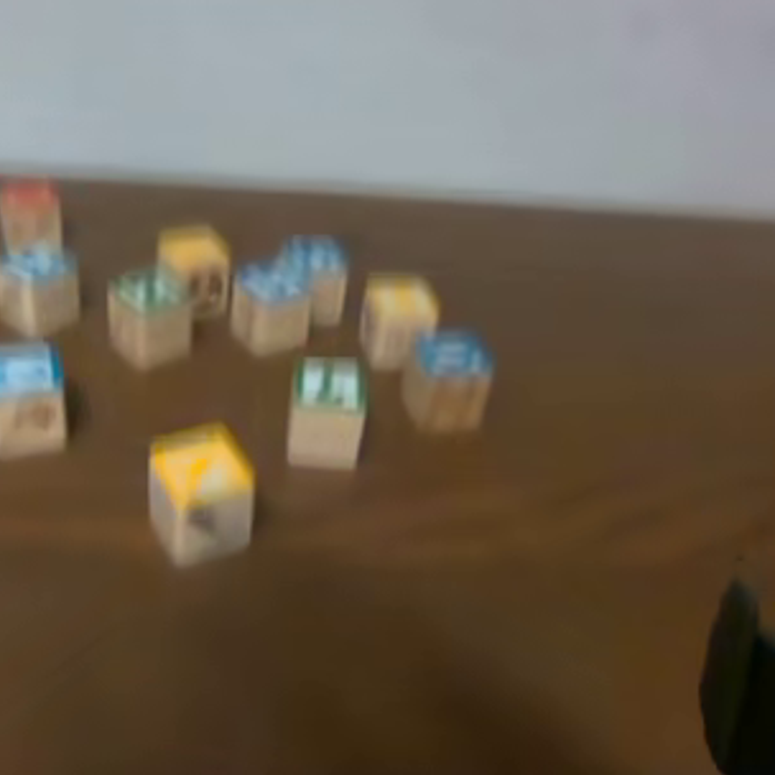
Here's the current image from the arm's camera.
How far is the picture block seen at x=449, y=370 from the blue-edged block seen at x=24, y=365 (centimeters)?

18.1 centimeters

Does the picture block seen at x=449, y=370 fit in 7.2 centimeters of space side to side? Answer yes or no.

yes

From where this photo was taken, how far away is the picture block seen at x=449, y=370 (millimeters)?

365 millimeters

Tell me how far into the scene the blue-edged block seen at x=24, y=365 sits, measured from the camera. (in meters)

0.338 meters

